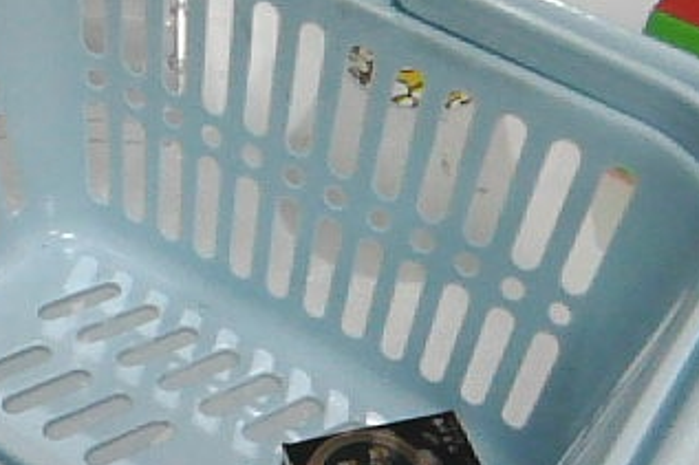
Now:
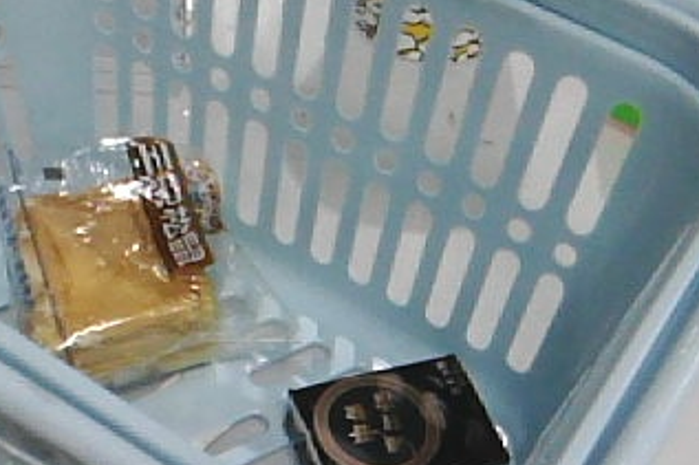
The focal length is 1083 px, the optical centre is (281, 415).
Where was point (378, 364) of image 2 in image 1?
[372, 419]
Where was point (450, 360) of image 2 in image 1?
[448, 417]
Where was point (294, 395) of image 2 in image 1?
[288, 450]
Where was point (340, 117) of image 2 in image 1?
[332, 176]
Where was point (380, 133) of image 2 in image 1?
[373, 192]
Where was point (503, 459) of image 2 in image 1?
out of view
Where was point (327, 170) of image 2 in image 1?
[319, 225]
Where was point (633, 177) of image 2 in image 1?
[628, 239]
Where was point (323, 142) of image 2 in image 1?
[315, 198]
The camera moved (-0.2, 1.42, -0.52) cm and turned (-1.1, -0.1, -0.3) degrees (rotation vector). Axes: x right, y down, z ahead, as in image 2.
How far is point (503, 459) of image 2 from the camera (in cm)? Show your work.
In image 1: out of view, so can't triangulate
Depth ≈ 41.2 cm
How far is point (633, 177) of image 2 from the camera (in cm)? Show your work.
In image 1: (628, 239)
Lens distortion: small
With the camera's turn undone = (628, 239) rotated by (1.1, 0.1, 0.3) degrees = (632, 219)
Disparity in y = 219 − 177 = 42 px
Pixels from centre = 219 − 415 = -196 px
Depth = (focal length × move down − pixels from centre × move ahead) ÷ disparity = (1083 × 1.42 − (-196) × (-0.52)) ÷ 42 = (1537.86 − 101.92) ÷ 42 = 1435.94 ÷ 42 = 34.2 cm
